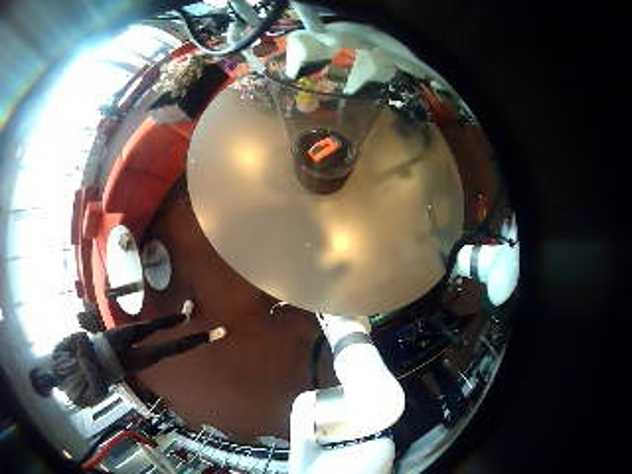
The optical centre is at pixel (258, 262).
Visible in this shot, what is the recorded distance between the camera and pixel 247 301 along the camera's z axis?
127.3cm

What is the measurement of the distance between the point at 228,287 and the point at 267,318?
0.451 metres

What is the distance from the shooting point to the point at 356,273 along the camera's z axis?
0.943ft

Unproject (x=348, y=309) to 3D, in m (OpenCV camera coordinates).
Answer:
(0.213, 0.108, 0.300)

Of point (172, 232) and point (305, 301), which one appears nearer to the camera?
point (305, 301)

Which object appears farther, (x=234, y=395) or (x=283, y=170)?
(x=234, y=395)

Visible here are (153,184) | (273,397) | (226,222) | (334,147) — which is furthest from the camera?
(273,397)

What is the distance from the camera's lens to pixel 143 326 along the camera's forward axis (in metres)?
0.982

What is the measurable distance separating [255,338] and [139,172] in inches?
71.36

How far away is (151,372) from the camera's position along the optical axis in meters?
2.164

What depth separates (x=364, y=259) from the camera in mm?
279

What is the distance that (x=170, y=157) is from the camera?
37.99 inches

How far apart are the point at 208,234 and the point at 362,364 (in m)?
0.448

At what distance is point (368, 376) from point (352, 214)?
30.7cm

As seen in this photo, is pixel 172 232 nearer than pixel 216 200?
No

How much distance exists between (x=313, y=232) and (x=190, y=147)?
473 millimetres

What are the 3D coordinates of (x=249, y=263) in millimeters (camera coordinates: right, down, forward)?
(-17, 2, 363)

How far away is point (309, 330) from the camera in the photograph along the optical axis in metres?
1.131

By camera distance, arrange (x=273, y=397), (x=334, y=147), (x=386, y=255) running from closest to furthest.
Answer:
(x=334, y=147) → (x=386, y=255) → (x=273, y=397)

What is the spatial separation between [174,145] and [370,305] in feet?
4.916

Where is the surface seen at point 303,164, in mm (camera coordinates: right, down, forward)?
(70, -148, 192)

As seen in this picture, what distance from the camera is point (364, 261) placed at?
279 mm

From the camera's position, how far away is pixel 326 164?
16.6cm
